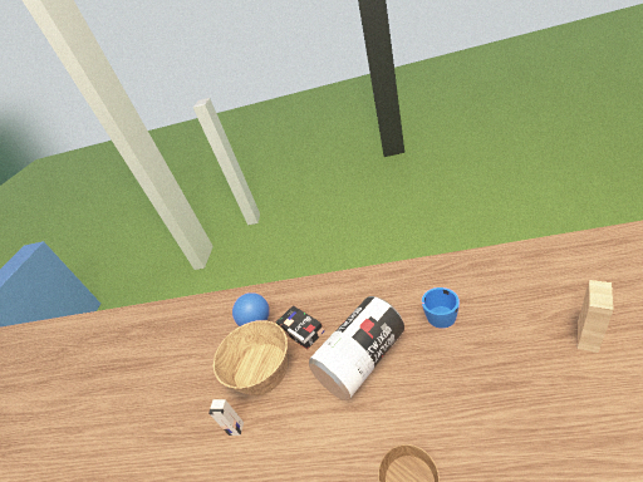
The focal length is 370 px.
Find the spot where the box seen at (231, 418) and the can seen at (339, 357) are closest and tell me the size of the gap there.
10.3 cm
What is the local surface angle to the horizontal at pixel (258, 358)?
0 deg
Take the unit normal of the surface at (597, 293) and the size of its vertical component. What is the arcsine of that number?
89 deg
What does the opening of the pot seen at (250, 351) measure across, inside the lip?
10.0 cm
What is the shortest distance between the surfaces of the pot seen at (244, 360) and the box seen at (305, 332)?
1.5 cm
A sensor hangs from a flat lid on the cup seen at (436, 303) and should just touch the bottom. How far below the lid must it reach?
3.2 cm
